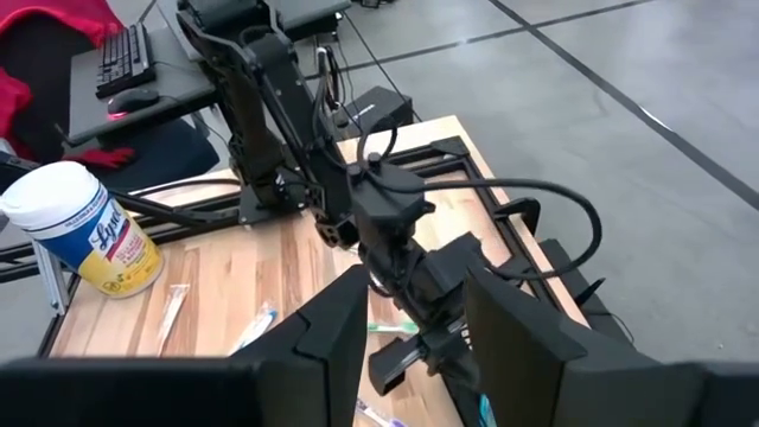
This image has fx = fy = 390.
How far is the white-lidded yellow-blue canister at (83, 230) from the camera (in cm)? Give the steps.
Actual size ~ 11.1 cm
Edge pixels: (61, 259), (111, 196)
Apparent size = sqrt((111 - 61)**2 + (259 - 196)**2) = 80 px
Distance from the camera = focal length * actual size / apparent size = 390 * 11.1 / 80 = 54.1 cm
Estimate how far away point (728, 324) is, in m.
1.32
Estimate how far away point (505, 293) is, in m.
0.09
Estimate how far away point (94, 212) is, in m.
0.54
